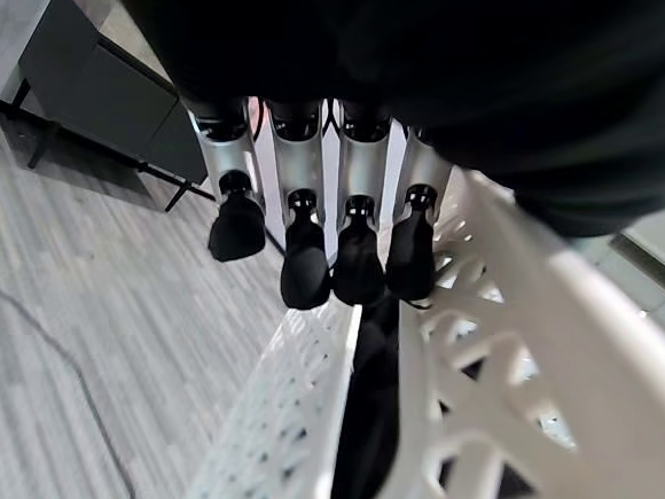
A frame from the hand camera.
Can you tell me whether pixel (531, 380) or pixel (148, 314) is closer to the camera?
pixel (531, 380)
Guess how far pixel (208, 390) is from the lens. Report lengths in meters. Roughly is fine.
1.11
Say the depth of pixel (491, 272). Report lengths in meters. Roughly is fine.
0.10
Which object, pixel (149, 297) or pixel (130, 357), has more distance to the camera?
pixel (149, 297)
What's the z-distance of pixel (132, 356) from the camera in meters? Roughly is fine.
1.03
